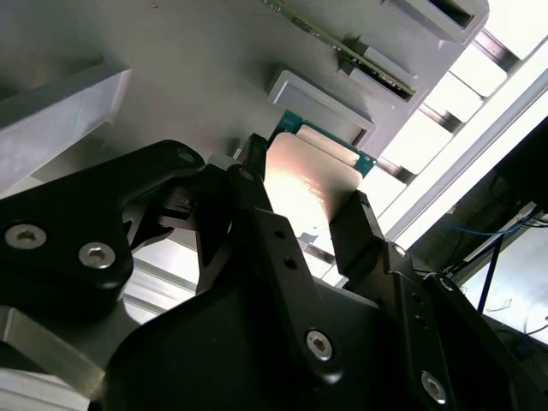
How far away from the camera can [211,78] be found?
6.94 inches

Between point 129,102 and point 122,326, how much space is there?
0.151m

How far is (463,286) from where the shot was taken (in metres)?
1.222

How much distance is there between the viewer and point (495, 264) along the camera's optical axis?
1060mm

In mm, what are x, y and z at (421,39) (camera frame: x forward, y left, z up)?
(165, -73, 81)

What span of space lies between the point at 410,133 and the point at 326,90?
0.059 m

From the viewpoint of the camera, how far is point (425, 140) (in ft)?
0.657

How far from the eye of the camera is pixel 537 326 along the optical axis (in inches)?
53.51

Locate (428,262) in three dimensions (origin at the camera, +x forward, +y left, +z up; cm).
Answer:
(132.3, -61.0, -23.1)

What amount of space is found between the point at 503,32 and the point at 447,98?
0.038m

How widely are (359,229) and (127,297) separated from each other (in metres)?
0.214

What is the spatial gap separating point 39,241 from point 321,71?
0.494ft

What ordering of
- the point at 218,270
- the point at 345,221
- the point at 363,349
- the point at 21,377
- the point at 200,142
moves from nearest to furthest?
the point at 363,349, the point at 218,270, the point at 345,221, the point at 200,142, the point at 21,377

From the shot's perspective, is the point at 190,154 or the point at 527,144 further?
the point at 527,144

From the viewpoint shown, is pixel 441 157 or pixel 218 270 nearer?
pixel 218 270

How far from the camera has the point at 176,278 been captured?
26.1 cm

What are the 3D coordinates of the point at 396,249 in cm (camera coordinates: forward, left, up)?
(12.0, -4.4, -1.6)

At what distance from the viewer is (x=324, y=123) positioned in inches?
7.02

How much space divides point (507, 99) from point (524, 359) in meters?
1.867

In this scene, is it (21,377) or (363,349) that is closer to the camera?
(363,349)

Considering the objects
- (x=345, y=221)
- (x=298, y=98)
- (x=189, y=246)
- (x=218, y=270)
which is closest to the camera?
(x=218, y=270)

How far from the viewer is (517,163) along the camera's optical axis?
97.9 centimetres

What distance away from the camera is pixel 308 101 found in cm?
17.1
